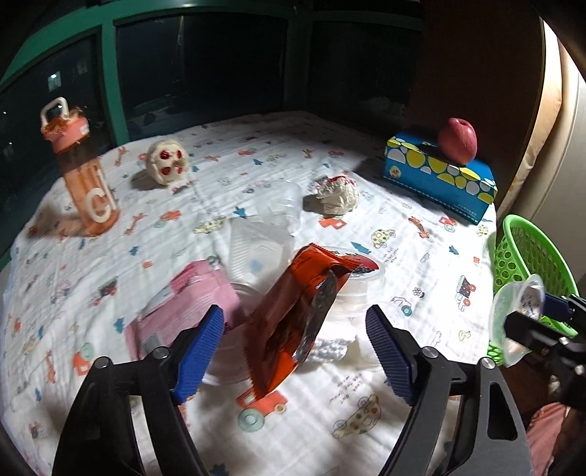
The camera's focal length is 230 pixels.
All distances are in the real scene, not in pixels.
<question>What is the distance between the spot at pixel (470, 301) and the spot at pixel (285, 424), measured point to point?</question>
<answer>0.250 metres</answer>
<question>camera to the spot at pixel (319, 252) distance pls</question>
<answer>0.137 metres</answer>
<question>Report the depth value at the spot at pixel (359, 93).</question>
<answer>0.586 metres</answer>
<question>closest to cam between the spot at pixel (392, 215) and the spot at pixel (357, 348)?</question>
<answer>the spot at pixel (357, 348)</answer>
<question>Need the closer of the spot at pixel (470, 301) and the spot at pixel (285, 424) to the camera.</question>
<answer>the spot at pixel (285, 424)</answer>
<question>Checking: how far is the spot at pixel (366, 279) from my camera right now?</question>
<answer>0.172 metres</answer>
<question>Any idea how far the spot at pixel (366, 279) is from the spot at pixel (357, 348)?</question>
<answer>0.066 metres</answer>
